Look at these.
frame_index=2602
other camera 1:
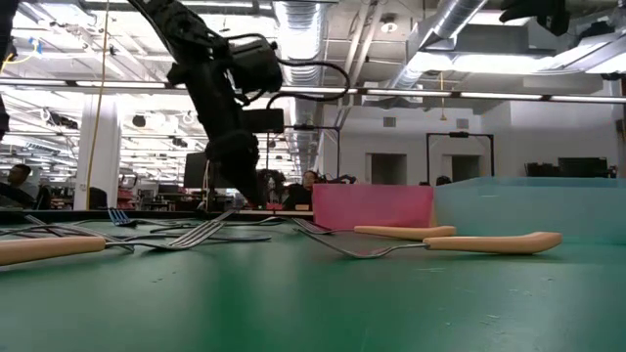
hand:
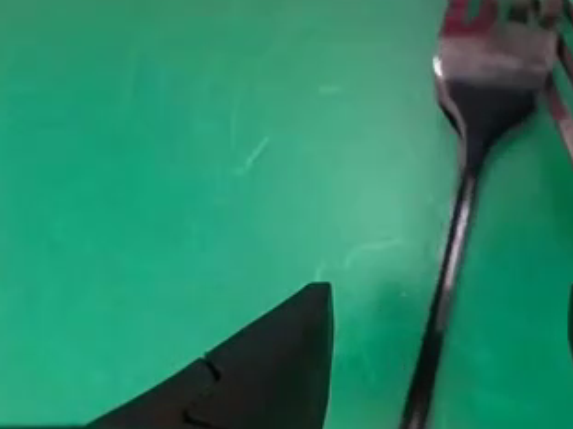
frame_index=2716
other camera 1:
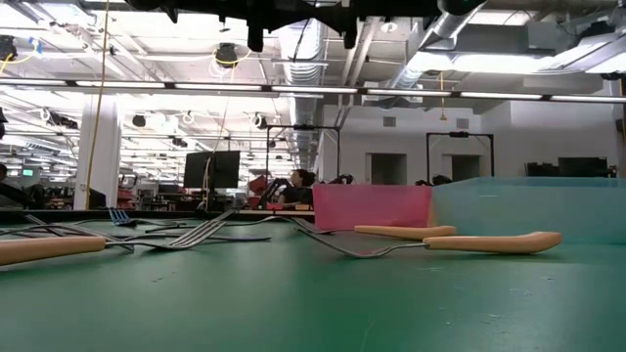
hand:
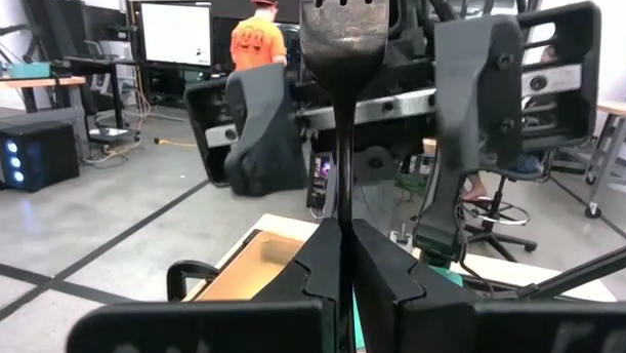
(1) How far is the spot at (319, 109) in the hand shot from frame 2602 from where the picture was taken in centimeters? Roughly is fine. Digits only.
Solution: 15
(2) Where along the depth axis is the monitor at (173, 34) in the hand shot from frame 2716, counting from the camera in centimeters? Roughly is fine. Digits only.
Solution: 502
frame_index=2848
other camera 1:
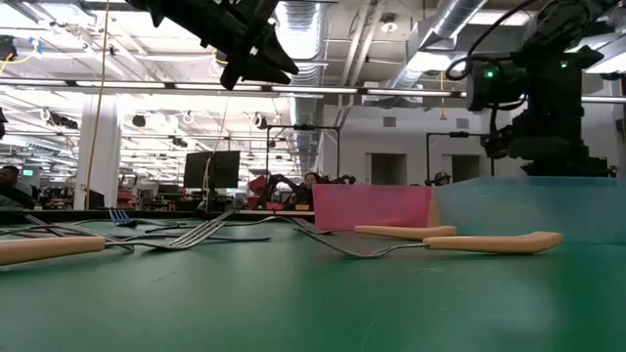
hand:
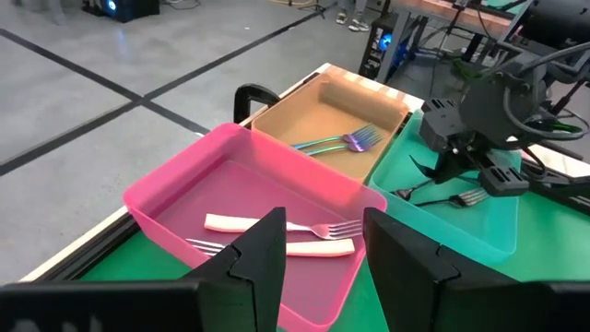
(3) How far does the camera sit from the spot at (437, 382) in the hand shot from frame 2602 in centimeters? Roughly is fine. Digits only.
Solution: 14
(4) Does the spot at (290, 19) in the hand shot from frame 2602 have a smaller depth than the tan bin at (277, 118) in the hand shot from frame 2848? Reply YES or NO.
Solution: YES
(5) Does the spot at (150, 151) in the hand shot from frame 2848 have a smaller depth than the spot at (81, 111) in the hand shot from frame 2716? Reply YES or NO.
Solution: YES
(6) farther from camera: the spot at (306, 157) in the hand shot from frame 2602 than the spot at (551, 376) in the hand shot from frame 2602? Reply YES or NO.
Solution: YES
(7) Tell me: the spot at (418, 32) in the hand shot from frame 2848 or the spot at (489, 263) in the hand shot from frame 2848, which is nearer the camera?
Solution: spot at (489, 263) in the hand shot from frame 2848
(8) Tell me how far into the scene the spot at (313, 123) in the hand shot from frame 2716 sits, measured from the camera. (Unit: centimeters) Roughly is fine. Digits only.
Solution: 16
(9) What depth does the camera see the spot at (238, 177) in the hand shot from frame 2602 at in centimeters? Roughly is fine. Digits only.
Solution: 16
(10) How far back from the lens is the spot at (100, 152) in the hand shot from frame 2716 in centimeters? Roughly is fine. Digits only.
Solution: 352
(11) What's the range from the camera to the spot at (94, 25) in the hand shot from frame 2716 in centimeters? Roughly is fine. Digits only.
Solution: 341
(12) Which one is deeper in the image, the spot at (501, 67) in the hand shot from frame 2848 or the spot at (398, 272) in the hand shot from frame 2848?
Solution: spot at (501, 67) in the hand shot from frame 2848
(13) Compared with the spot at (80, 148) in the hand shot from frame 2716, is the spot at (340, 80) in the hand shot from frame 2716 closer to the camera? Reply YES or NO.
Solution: YES
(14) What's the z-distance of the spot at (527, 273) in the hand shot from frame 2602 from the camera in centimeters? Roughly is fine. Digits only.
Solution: 13
